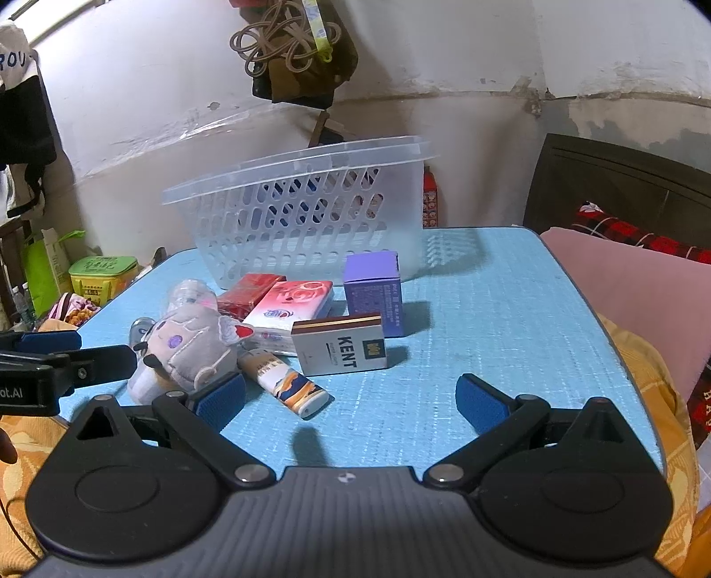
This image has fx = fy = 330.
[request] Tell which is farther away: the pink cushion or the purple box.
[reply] the pink cushion
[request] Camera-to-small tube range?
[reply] roughly 0.194 meters
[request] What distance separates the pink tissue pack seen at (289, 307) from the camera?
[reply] roughly 0.241 meters
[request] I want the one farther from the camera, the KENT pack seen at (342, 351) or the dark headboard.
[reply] the dark headboard
